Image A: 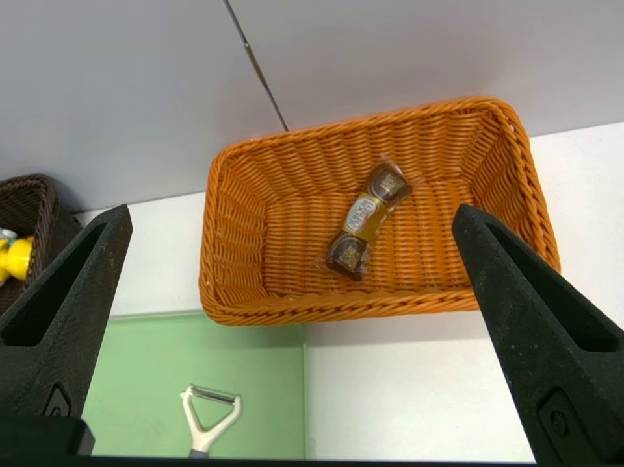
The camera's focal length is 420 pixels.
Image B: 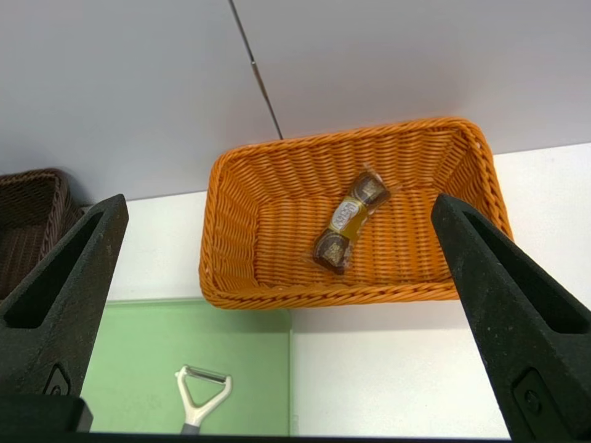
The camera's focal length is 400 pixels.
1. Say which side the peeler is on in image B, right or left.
left
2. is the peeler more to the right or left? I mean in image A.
left
